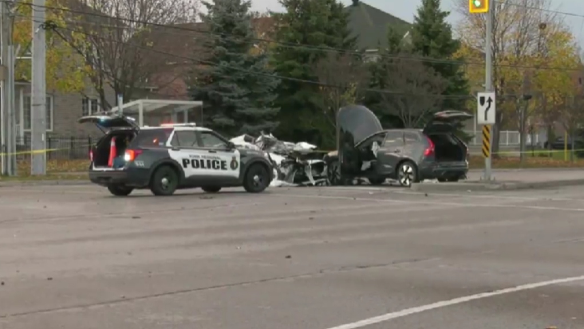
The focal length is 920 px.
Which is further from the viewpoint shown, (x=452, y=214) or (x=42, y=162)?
(x=42, y=162)

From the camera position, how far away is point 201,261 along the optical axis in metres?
11.0

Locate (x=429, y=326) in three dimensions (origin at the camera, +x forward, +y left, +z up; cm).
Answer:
(737, -110, -129)

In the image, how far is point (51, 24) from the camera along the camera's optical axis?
105 feet

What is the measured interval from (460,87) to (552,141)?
25.6 meters

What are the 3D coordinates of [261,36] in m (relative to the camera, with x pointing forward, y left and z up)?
(58.38, 1.94, 8.06)

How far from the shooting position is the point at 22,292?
348 inches

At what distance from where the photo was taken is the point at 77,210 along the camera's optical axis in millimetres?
17766

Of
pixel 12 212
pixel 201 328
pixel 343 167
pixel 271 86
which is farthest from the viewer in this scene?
pixel 271 86

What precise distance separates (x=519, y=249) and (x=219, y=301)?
207 inches

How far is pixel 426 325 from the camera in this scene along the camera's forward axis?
741 cm

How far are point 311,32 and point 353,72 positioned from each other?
11.4 ft

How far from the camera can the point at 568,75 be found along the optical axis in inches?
2100

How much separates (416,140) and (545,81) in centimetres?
2862

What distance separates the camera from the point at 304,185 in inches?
1025

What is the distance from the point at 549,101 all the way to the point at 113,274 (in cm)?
4809

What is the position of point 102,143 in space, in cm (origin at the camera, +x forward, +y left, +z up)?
(2095, 430, 47)

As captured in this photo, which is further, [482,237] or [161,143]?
[161,143]

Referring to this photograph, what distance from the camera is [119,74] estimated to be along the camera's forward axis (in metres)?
45.1

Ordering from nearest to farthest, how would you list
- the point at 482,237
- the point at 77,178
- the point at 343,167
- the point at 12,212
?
1. the point at 482,237
2. the point at 12,212
3. the point at 343,167
4. the point at 77,178

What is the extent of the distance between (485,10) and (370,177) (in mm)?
5653

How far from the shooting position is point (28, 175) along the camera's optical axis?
32.7 meters
